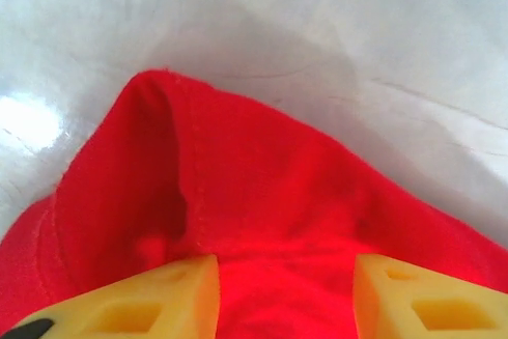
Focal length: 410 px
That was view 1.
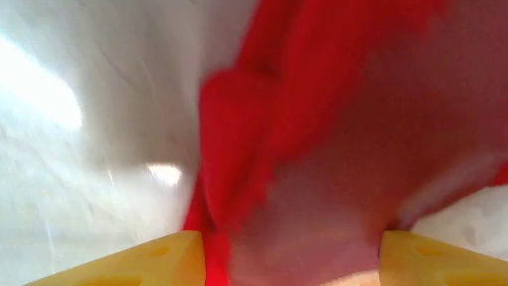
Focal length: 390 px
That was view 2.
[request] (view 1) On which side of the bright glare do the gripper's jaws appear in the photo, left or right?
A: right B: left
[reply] A
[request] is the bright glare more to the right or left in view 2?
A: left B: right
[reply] A
